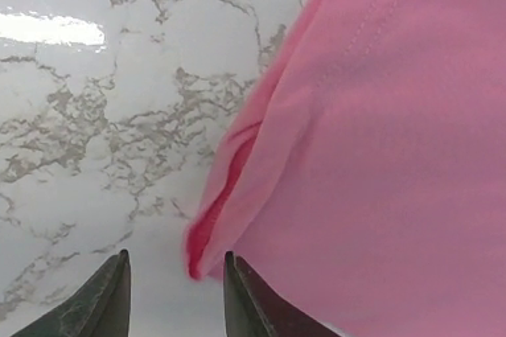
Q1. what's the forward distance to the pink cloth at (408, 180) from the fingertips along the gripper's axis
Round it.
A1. Something like 4 cm.

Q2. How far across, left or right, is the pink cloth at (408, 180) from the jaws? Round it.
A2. 8 cm right.

